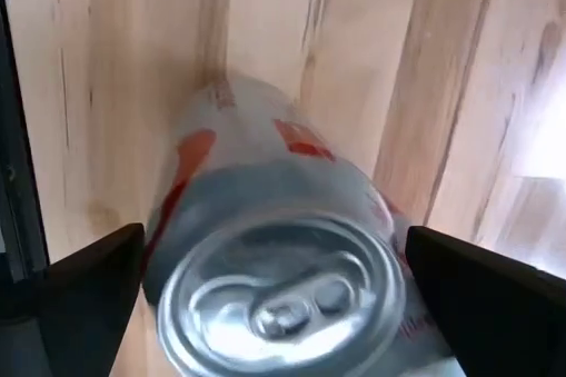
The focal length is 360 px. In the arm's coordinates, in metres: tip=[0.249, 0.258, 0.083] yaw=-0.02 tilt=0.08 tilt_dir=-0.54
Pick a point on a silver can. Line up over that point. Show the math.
Silver can: pixel (278, 288)
Where the gripper would land: (287, 238)
Offset right in the image ≈ -0.007 m
Offset up in the image ≈ 0.005 m, ignoring height (the point only appears below the landing spot because of the viewpoint)
Image right, in the arm's axes = (cos(yaw), sin(yaw)) = (cos(-0.02), sin(-0.02)) = (1.000, -0.020)
Image up, in the arm's axes = (-sin(yaw), cos(yaw)) = (0.020, 1.000)
Move = offset right · image right + offset up · image up = -0.007 · (1.000, -0.020) + 0.005 · (0.020, 1.000) = (-0.007, 0.005) m
Target = tip + move = (0.249, 0.258) + (-0.007, 0.005) = (0.242, 0.263) m
Distance to move = √((-0.007)² + 0.005²) = 0.009 m
Lined up to begin with (within 0.02 m)? 0.009 < 0.02, so yes
